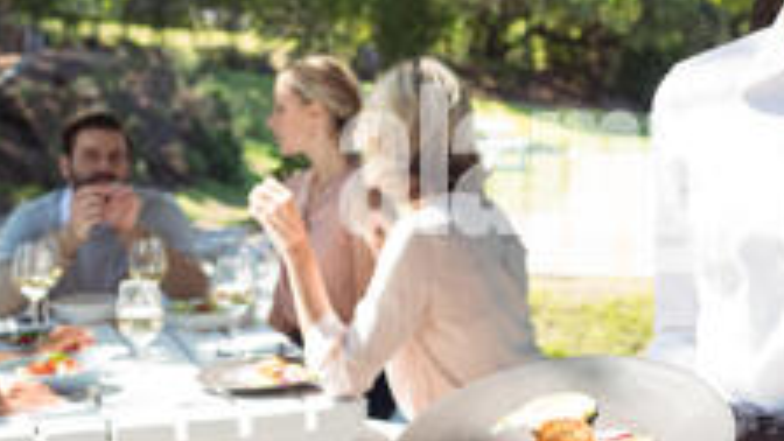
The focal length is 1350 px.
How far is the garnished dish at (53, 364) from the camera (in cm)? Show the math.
Opposite edges: (26, 368), (78, 360)
Physical size ≈ 12.2 cm
Apparent size = sqrt((78 - 26)^2 + (368 - 360)^2) = 53 px
Depth = focal length * physical size / apparent size = 1350 * 12.2 / 53 = 310.8 cm
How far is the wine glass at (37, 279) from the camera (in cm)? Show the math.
Opposite edges: (27, 242), (45, 319)
Physical size ≈ 20.7 cm
Apparent size = sqrt((45 - 27)^2 + (319 - 242)^2) = 79 px
Depth = focal length * physical size / apparent size = 1350 * 20.7 / 79 = 353.7 cm
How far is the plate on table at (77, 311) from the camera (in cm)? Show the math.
Opposite edges: (47, 309), (115, 309)
Physical size ≈ 20.3 cm
Apparent size = 115 - 47 = 68 px
Depth = focal length * physical size / apparent size = 1350 * 20.3 / 68 = 403.0 cm
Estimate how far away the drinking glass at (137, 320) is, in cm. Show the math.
Opposite edges: (138, 276), (138, 354)
Physical size ≈ 19.1 cm
Apparent size = 354 - 276 = 78 px
Depth = focal length * physical size / apparent size = 1350 * 19.1 / 78 = 330.6 cm
